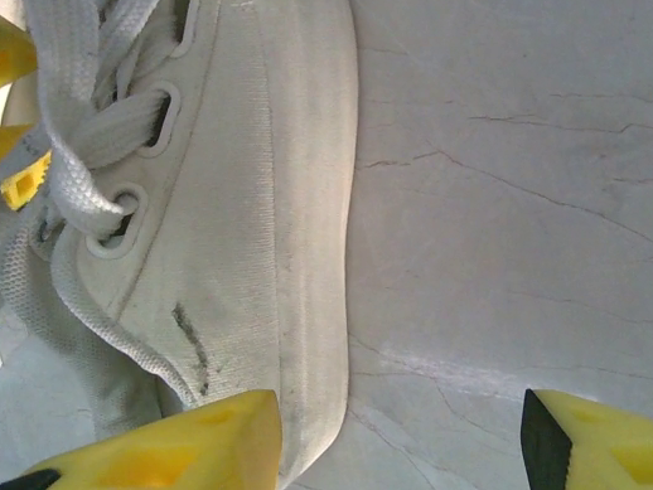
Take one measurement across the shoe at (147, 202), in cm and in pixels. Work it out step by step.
True size ≈ 9.6 cm
Edges: (34, 198), (347, 209)
Apparent size = √((347 − 34)² + (209 − 198)²) = 313 px
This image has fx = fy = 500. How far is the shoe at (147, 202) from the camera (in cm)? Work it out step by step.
Depth = focal length × true size ÷ apparent size = 500 × 9.6 ÷ 313 = 15.3 cm
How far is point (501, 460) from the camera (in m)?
0.188
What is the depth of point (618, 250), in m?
0.161
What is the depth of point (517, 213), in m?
0.171
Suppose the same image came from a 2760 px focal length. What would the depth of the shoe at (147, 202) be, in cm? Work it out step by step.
Depth = focal length × true size ÷ apparent size = 2760 × 9.6 ÷ 313 = 84.7 cm
